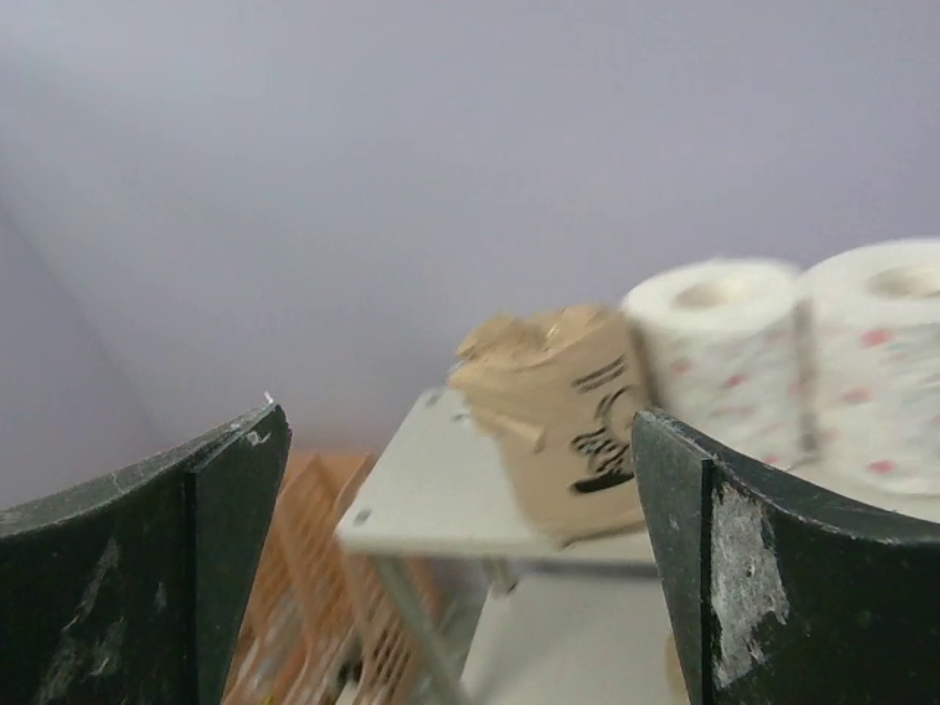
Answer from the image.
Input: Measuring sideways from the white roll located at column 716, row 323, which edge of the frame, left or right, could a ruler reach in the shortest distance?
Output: right
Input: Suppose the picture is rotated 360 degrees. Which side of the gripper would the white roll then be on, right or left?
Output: right
